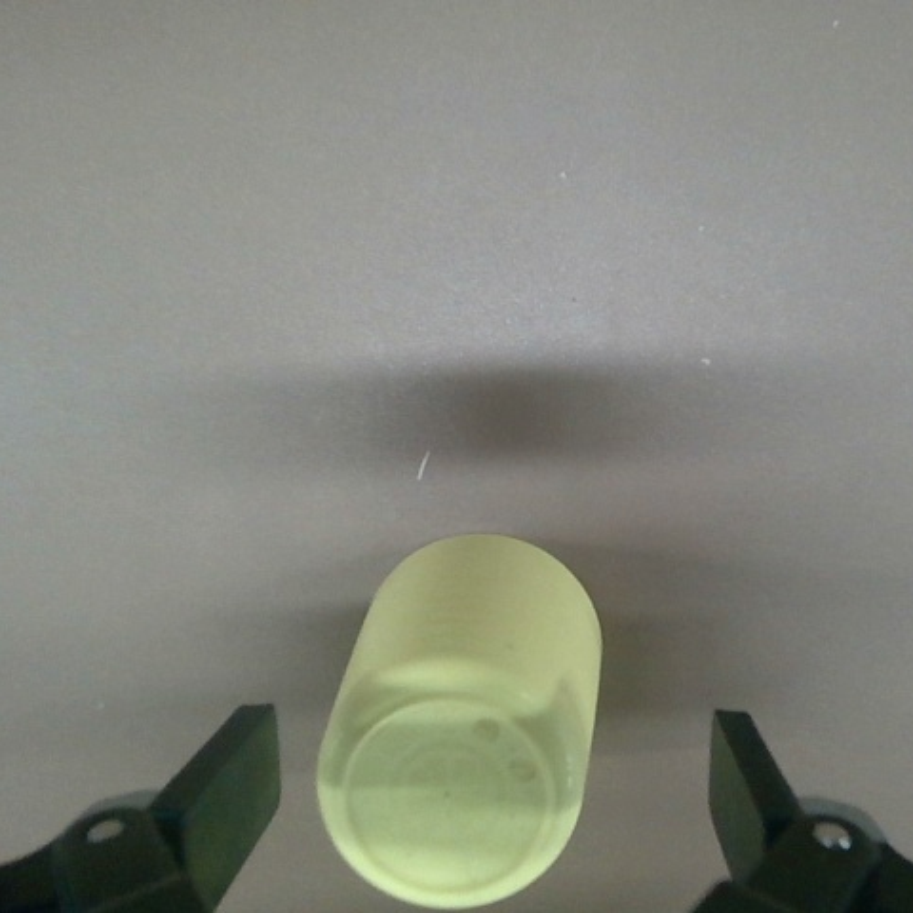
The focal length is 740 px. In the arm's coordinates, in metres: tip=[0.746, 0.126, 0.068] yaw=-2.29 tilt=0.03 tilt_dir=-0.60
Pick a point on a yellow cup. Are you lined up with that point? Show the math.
Yellow cup: at (466, 742)
Spot straight below the gripper: (502, 727)
Offset right in the image ≈ -0.006 m
Offset up in the image ≈ 0.005 m (measured parallel to the ground, though from here the point appears below the landing spot)
Image right, in the arm's axes = (cos(yaw), sin(yaw)) = (cos(-2.29), sin(-2.29)) = (-0.659, -0.752)
Image up, in the arm's axes = (-sin(yaw), cos(yaw)) = (0.752, -0.659)
Move = offset right × image right + offset up × image up = -0.006 × (-0.659, -0.752) + 0.005 × (0.752, -0.659) = (0.008, 0.001) m
Target = tip + move = (0.746, 0.126) + (0.008, 0.001) = (0.754, 0.127) m
Distance to move = √(0.008² + 0.001²) = 0.008 m
Lined up (within 0.02 m)? 0.008 < 0.02, so yes
